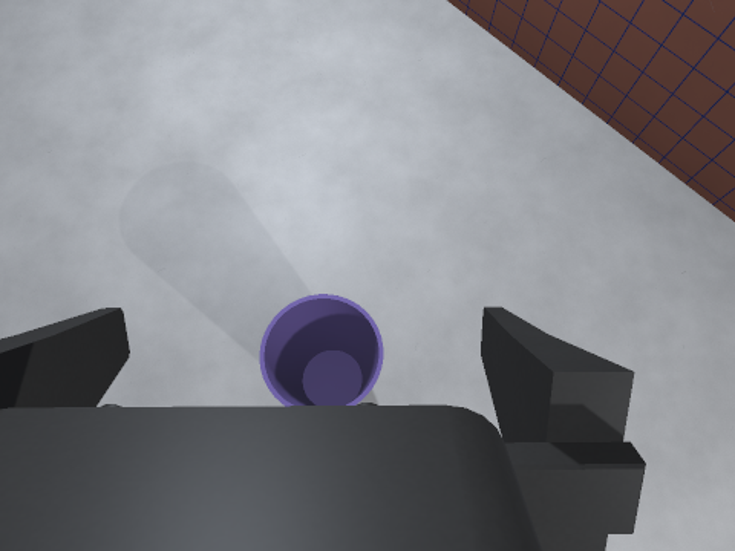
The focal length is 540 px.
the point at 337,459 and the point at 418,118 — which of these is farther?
the point at 418,118

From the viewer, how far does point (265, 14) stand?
58.7 centimetres

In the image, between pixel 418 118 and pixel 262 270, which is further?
pixel 418 118

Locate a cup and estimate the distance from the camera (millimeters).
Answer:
(322, 352), 459 millimeters

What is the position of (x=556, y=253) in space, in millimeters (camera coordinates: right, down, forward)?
(177, -21, 494)

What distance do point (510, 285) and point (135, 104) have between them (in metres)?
0.408

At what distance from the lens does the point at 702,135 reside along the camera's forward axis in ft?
1.534

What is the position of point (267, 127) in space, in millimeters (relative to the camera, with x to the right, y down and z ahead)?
(-99, -147, 539)

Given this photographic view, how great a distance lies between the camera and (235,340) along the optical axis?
0.467 m

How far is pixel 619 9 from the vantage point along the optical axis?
44.6 cm

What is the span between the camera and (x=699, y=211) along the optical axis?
0.508 metres

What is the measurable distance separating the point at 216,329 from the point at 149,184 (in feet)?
0.525

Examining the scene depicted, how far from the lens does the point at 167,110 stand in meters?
0.545

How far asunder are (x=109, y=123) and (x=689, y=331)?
1.910ft

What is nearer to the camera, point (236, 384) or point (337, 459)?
point (337, 459)

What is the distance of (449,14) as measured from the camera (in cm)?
58.9

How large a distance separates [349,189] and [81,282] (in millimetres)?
252

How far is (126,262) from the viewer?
1.610 ft
